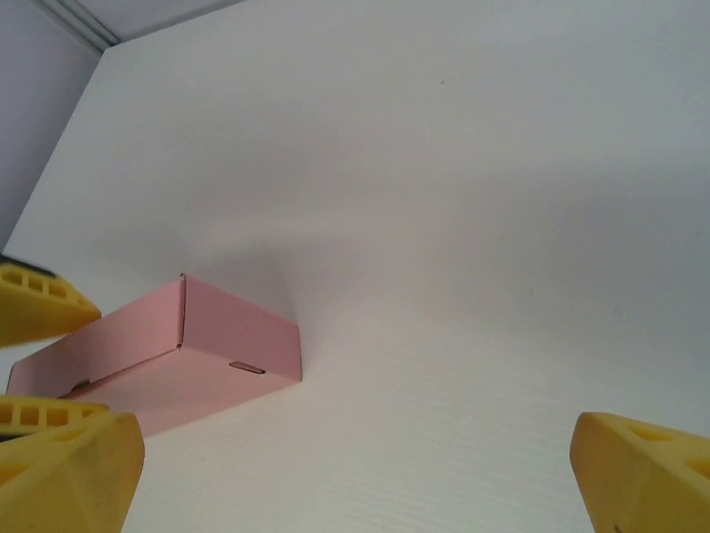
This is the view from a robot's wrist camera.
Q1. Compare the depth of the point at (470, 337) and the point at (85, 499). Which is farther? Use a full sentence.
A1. Measured from the camera, the farther of the point at (470, 337) and the point at (85, 499) is the point at (470, 337).

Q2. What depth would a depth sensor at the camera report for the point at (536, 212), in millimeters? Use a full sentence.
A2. From the lens, the point at (536, 212) is about 254 mm away.

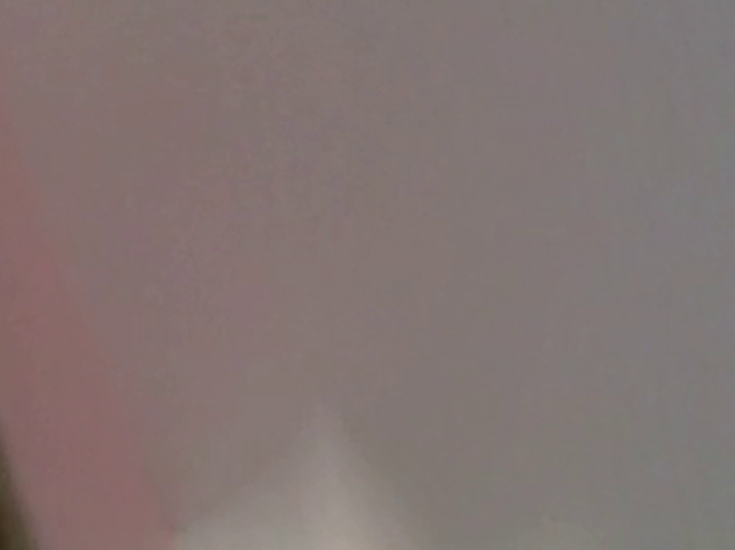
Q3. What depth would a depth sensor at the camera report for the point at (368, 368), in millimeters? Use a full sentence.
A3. From the lens, the point at (368, 368) is about 202 mm away.

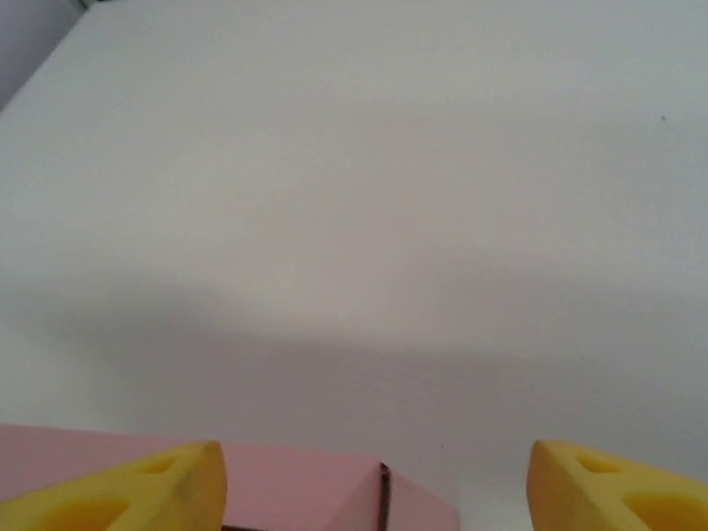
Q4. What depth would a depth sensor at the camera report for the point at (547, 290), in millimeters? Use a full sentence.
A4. From the lens, the point at (547, 290) is about 237 mm away.

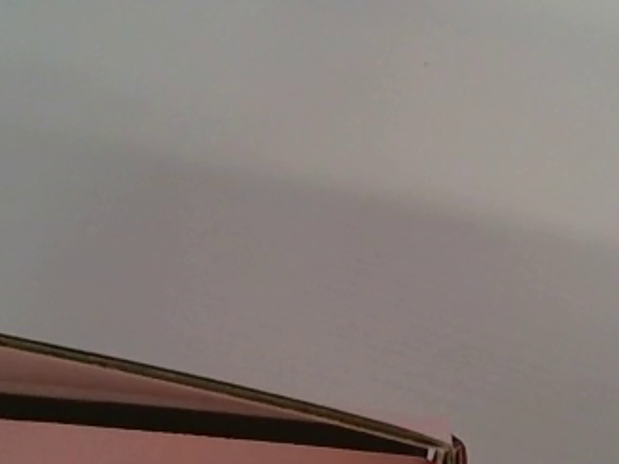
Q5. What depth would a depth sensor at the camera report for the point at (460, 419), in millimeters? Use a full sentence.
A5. From the lens, the point at (460, 419) is about 204 mm away.

